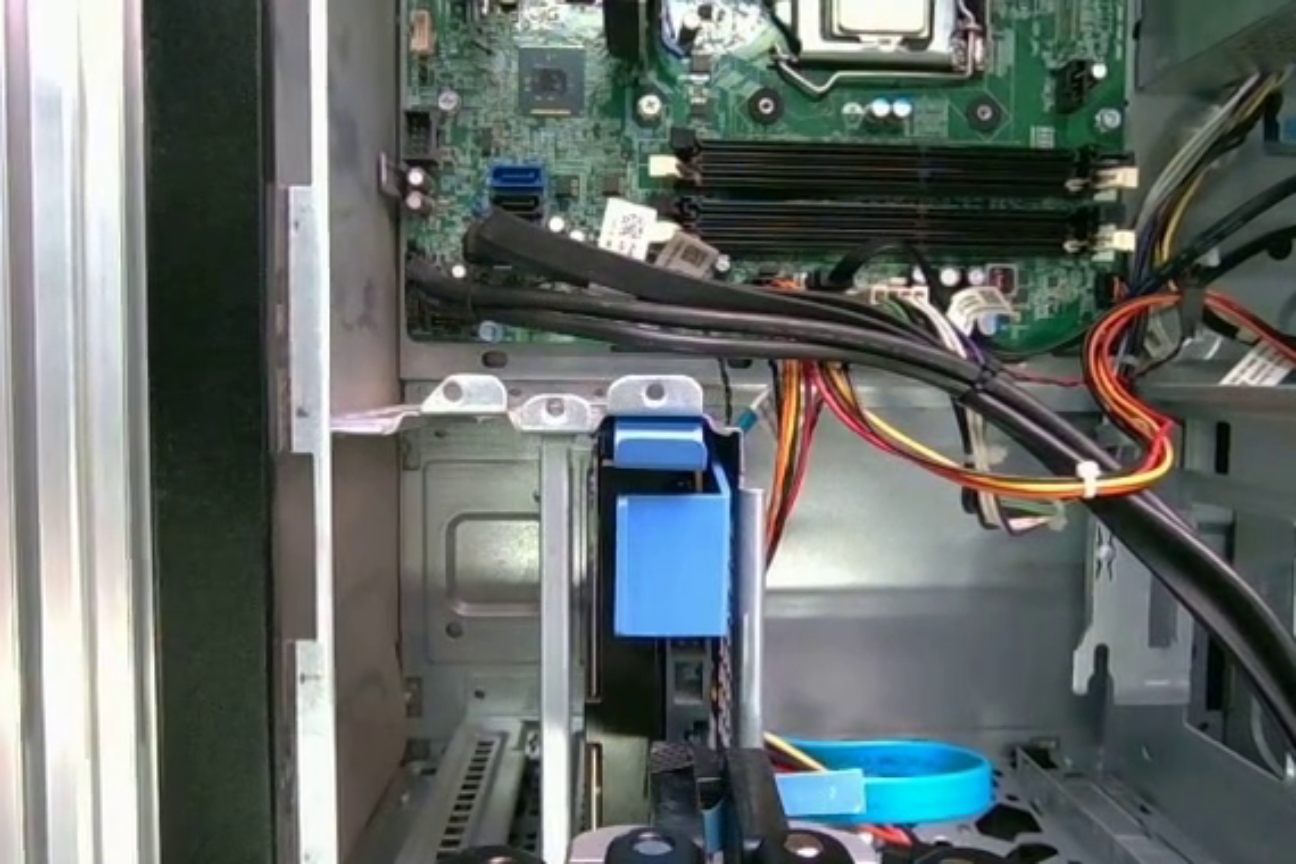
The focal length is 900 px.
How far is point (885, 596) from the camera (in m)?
0.326
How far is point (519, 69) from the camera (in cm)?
29.5
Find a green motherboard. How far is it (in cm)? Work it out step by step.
Position in the image: (512, 73)
Edges: (408, 65), (1124, 65)
Span in pixels = 1124 - 408 = 716 px
Physical span: about 24.3 cm
Distance from the camera = focal length * physical span / span in pixels = 900 * 24.3 / 716 = 30.5 cm
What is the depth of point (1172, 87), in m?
0.311
